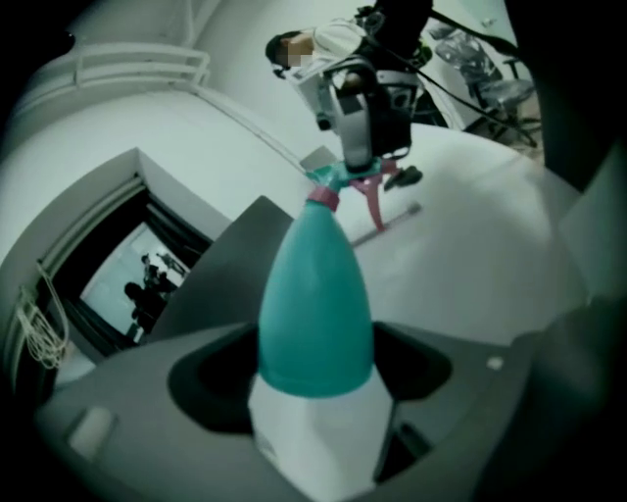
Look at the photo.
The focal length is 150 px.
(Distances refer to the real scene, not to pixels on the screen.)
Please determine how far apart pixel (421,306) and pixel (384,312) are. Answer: Looks like 4.7 cm.
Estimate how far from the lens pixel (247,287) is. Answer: About 35.0 cm.
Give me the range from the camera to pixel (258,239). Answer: 42.9 cm from the camera.
